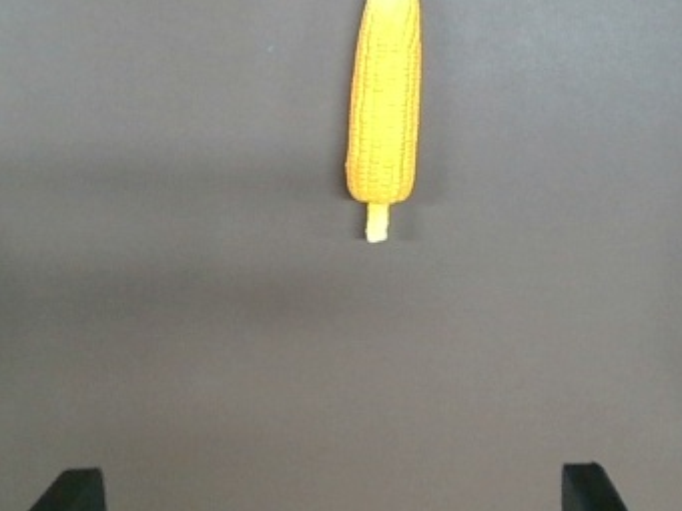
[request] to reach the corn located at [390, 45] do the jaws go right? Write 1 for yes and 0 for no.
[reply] 1
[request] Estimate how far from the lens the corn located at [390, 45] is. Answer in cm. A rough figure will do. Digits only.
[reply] 53
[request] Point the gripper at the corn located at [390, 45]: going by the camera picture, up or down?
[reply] up
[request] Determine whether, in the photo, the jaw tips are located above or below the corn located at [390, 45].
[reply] below
